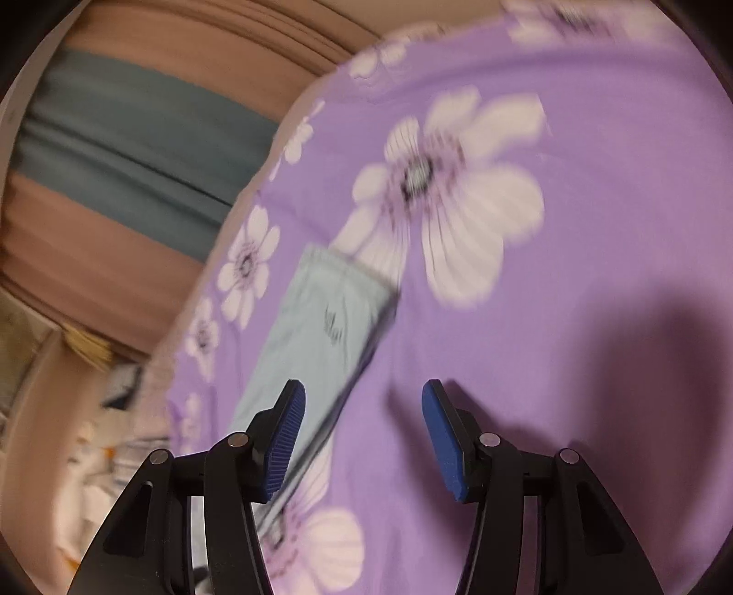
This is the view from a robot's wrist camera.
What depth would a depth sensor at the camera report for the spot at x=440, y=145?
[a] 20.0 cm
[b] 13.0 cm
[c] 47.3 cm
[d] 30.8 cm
a
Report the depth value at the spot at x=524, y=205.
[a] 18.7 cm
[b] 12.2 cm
b
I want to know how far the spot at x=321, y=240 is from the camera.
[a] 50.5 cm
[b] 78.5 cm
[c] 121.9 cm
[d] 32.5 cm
d
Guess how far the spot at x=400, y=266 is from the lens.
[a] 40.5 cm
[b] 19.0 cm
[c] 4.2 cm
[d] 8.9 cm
b
